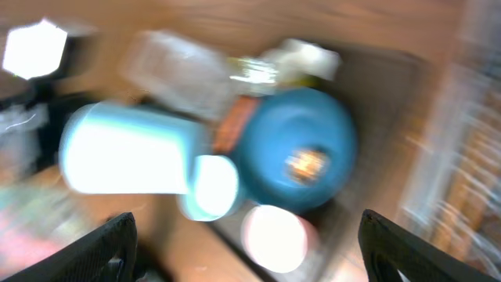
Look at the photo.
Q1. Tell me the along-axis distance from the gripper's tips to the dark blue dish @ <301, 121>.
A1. It's 35.5 centimetres.

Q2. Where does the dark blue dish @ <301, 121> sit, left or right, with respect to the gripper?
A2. Right, I think.

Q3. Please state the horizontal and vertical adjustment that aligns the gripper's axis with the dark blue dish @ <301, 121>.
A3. Move the gripper 9.3 centimetres to the right and 8.7 centimetres down.

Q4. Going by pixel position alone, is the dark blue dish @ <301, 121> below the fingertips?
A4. No.

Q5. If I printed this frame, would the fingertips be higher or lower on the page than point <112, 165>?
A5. In the frame, the fingertips appear lower than point <112, 165>.

